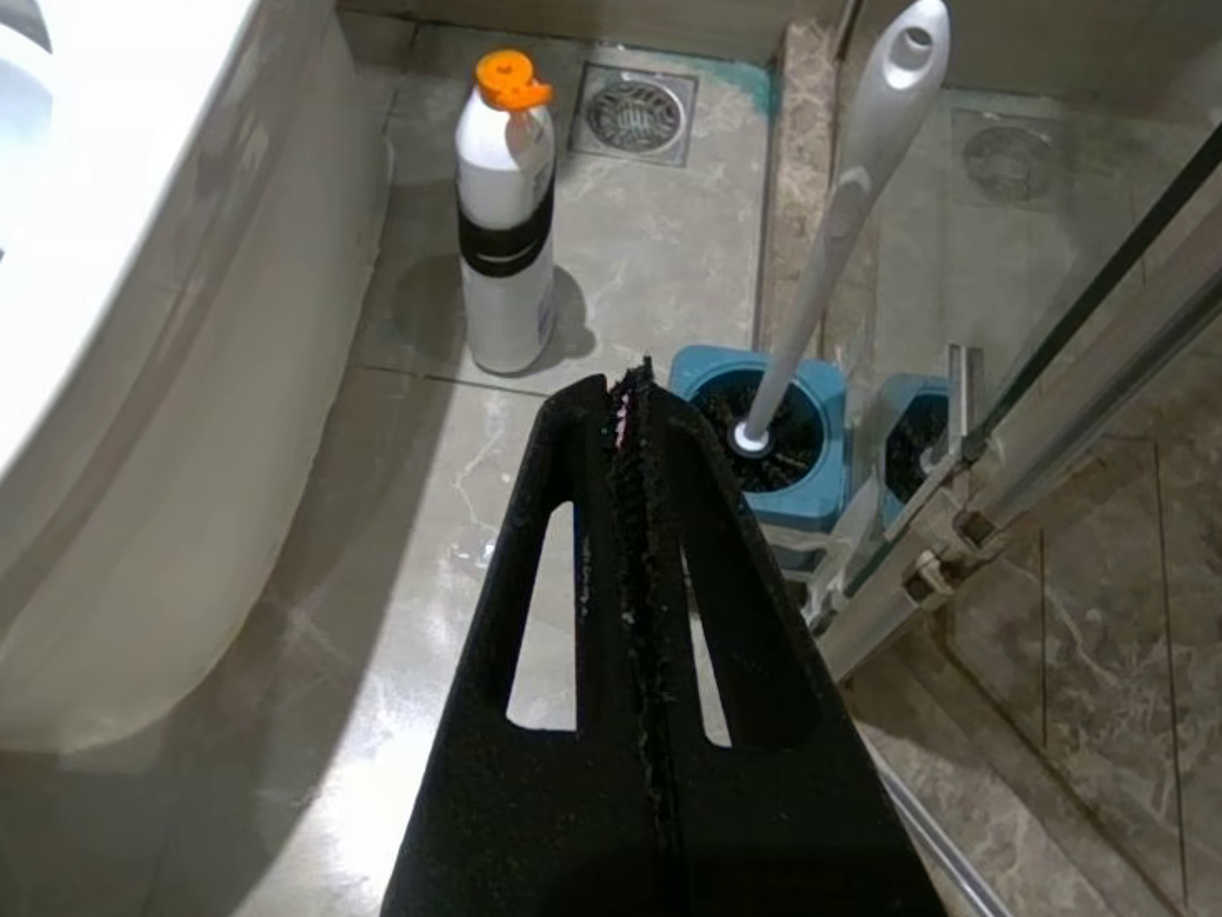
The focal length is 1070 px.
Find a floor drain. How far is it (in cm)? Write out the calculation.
Position in the image: (634, 104)
Endpoints: (578, 105), (687, 122)
Size in the image = sqrt((687 - 578)^2 + (122 - 105)^2) = 110 px
True size ≈ 9.3 cm
Distance = focal length * true size / size in the image = 1070 * 9.3 / 110 = 90.5 cm
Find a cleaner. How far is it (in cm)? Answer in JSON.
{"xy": [509, 134], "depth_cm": 58.3}
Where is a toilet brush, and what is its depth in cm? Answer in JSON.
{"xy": [767, 400], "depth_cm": 54.7}
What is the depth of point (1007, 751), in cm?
65.6
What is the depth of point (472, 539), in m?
0.743
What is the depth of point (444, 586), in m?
0.732
